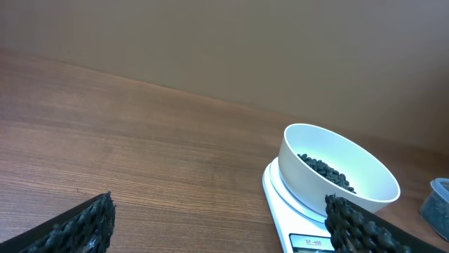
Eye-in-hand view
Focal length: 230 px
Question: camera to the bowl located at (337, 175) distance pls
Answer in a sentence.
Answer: From where the picture was taken, the bowl located at (337, 175) is about 36.6 cm away.

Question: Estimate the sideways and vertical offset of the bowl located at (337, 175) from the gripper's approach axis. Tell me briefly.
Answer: The gripper should go 18.0 cm right and 15.9 cm down.

